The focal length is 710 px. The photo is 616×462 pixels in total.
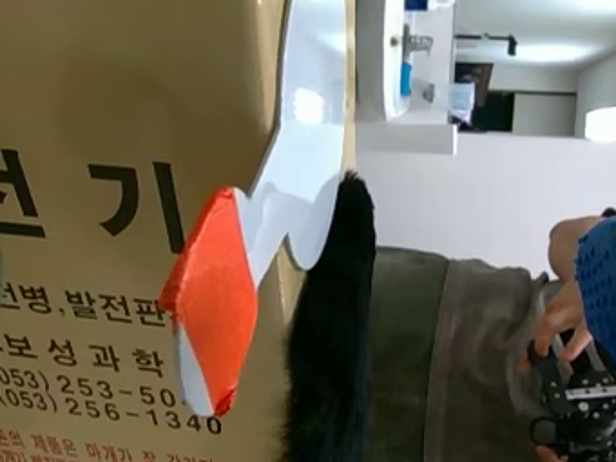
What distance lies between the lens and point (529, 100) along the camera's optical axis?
2.325m

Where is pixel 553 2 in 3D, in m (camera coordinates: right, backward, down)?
(0.801, -2.251, -0.746)

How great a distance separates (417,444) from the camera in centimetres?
100.2

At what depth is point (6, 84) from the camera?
0.387 ft

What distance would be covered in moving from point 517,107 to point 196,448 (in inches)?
91.65

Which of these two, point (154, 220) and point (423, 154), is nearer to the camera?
point (154, 220)

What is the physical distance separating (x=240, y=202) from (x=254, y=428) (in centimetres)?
8.1

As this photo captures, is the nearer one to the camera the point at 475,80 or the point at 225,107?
the point at 225,107

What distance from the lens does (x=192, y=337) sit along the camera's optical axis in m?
0.084

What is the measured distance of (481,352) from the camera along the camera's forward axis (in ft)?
3.286

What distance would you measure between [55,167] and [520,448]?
38.41 inches

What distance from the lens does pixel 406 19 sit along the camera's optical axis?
7.435 ft

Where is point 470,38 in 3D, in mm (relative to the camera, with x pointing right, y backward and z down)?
(540, -2320, -639)

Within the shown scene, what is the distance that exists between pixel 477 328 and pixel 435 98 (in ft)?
4.523

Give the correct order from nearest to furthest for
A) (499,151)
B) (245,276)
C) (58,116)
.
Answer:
(245,276) → (58,116) → (499,151)

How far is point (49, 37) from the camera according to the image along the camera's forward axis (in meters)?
0.111

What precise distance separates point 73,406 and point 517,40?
236.7 centimetres

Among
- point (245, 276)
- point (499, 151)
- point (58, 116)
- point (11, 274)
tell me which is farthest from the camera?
point (499, 151)

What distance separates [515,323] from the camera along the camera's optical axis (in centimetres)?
101.1

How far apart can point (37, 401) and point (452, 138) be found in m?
1.966

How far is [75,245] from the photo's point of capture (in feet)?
0.453

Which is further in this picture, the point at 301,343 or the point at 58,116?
the point at 301,343

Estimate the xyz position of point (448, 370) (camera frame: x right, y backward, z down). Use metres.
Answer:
(0.200, -1.002, 0.198)
